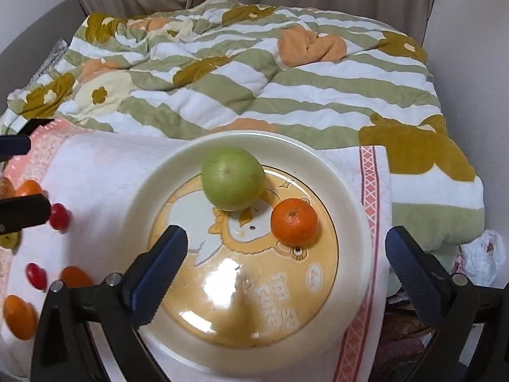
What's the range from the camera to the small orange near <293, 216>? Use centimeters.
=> 16.6 cm
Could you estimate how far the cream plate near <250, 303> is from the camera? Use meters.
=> 0.155 m
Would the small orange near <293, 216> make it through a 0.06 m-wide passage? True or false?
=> true
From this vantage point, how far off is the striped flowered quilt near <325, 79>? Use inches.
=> 24.4 in
